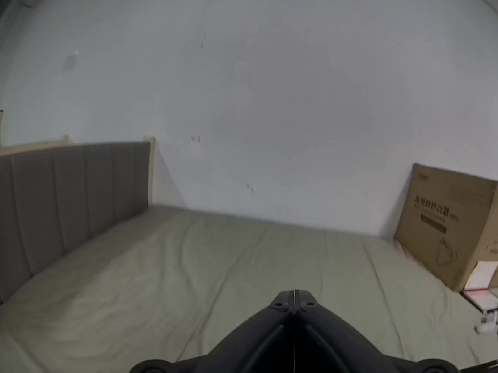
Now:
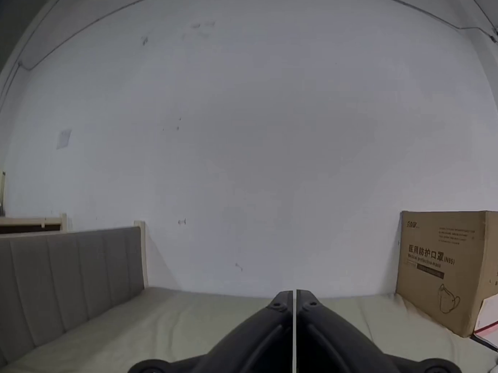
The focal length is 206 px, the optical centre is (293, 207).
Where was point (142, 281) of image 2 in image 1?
[146, 199]
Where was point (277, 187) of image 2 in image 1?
[300, 113]
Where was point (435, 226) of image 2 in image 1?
[446, 182]
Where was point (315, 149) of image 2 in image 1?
[344, 83]
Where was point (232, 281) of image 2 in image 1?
[241, 201]
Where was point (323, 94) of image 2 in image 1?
[359, 33]
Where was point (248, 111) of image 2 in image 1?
[280, 34]
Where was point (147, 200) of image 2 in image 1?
[160, 114]
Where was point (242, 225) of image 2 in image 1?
[259, 146]
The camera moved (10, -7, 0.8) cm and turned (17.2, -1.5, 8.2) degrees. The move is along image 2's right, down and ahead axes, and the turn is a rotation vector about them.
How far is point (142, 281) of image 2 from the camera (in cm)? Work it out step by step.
Match in image 1: (146, 199)
Lens distortion: too large to triangulate
Depth by eye ~ 92.4 cm
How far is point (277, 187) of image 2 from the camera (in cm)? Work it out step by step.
Match in image 1: (300, 113)
Lens distortion: too large to triangulate
Depth by eye ~ 107.9 cm
